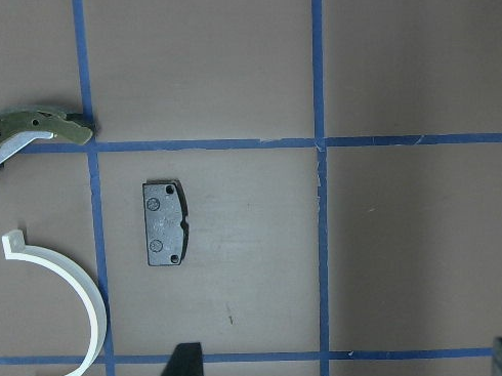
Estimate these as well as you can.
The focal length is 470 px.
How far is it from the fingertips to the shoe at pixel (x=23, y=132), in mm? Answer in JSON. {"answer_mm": 442}
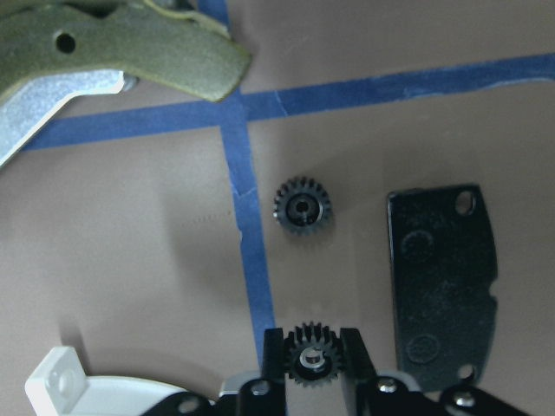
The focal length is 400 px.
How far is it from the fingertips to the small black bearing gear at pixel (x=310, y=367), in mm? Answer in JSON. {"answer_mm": 15}
